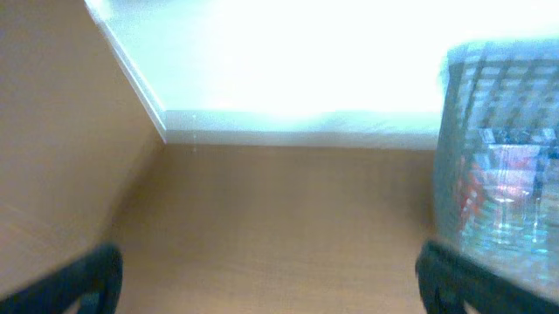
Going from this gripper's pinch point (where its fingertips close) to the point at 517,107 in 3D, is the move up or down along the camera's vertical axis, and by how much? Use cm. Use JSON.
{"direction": "up", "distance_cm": 12.1}

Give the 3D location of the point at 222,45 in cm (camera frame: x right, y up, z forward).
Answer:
(-13.0, 25.1, 63.2)

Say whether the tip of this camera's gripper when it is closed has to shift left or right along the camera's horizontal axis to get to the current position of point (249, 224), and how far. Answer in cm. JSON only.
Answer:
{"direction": "left", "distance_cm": 6.2}

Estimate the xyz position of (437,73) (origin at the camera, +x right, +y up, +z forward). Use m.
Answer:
(0.329, 0.177, 0.592)

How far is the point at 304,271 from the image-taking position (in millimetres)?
507

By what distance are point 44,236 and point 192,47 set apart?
19.07 inches

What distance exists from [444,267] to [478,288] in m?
0.013

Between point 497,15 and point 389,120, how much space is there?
0.904 feet

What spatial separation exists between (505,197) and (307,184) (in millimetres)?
349

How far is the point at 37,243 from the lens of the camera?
1.682 ft

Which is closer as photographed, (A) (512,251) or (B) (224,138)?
(A) (512,251)

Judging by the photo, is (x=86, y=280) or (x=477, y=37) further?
(x=477, y=37)

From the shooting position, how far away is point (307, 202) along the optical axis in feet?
1.927

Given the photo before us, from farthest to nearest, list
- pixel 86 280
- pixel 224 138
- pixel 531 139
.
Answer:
1. pixel 224 138
2. pixel 531 139
3. pixel 86 280

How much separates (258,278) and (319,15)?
1.658ft

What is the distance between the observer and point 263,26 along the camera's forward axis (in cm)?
57.7

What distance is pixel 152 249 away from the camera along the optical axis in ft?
1.911

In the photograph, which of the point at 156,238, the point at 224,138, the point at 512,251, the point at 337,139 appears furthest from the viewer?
the point at 224,138

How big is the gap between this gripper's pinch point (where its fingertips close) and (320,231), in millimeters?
471

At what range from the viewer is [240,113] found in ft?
2.565

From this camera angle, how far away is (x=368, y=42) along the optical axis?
0.564 metres

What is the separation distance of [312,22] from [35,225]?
2.098 feet

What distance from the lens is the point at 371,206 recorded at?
0.558 meters

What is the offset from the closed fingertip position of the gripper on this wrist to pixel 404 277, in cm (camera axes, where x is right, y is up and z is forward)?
(21.0, -16.8, 37.8)

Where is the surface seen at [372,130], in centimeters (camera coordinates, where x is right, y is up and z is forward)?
(21.8, 6.5, 67.1)

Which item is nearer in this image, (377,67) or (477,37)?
(477,37)

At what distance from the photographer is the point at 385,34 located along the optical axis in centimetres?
54.4
